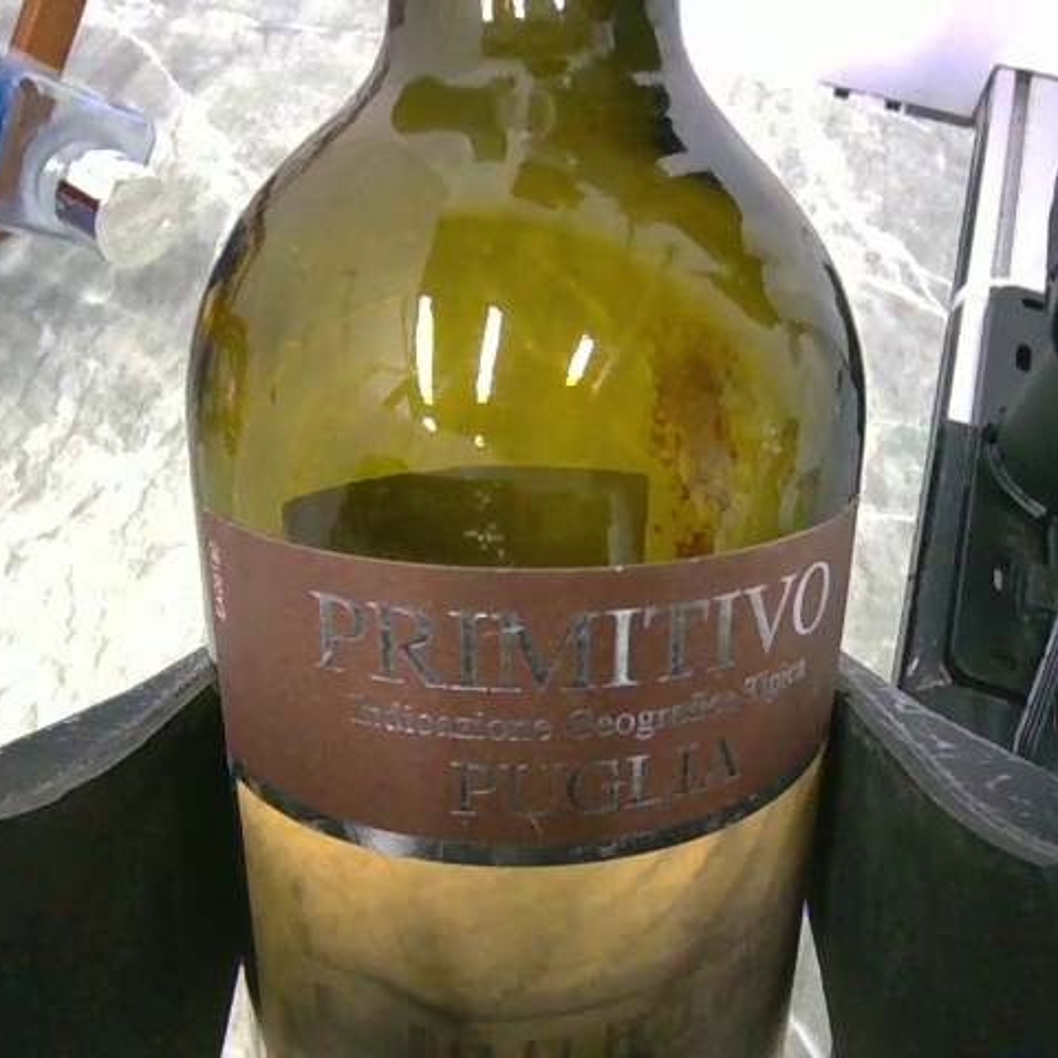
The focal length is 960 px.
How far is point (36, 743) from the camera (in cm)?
9.3
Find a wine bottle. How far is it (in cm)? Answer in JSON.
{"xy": [527, 364], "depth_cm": 7.7}
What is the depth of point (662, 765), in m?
0.09
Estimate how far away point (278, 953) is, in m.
0.10
